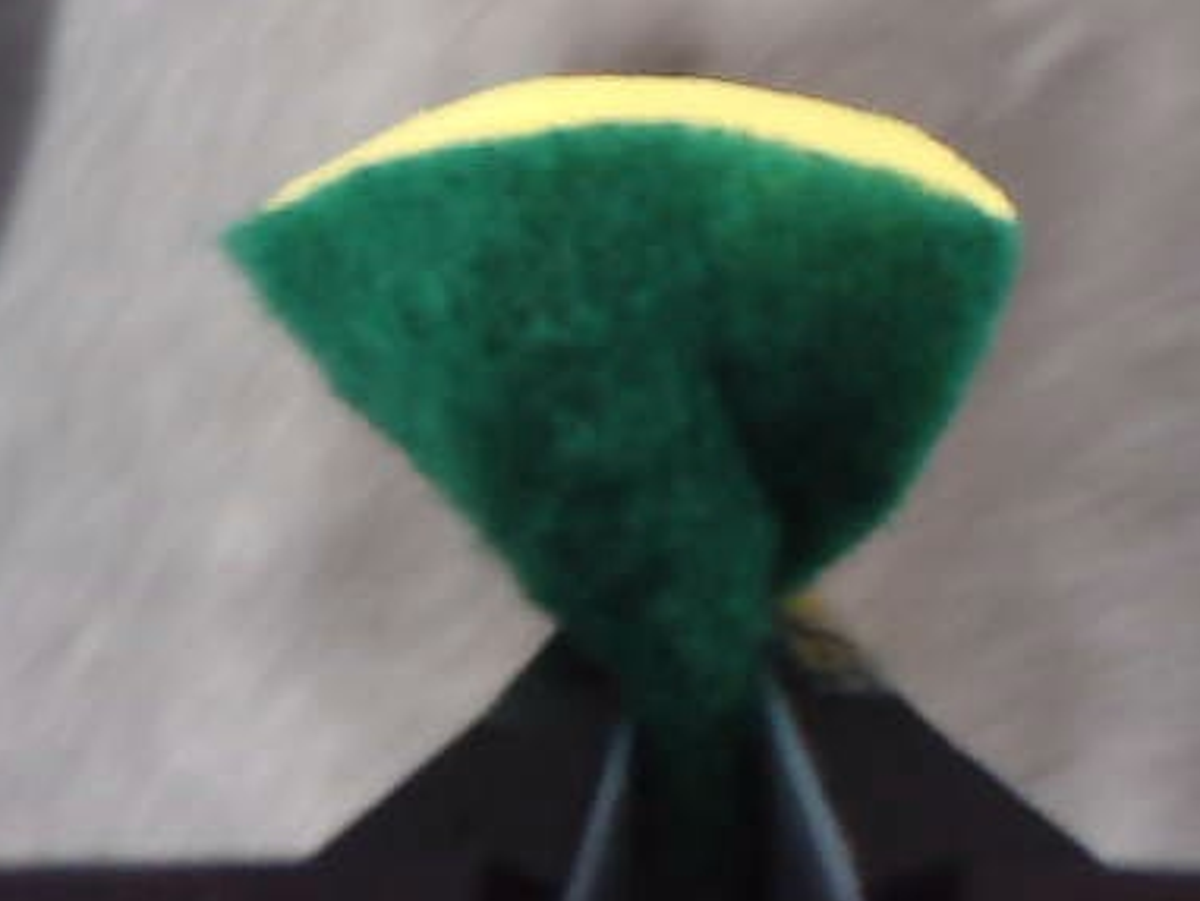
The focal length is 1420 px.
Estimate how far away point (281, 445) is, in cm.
16.3
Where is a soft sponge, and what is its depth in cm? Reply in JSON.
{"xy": [666, 319], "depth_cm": 9.9}
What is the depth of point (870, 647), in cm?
15.6
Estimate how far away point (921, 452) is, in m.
0.11
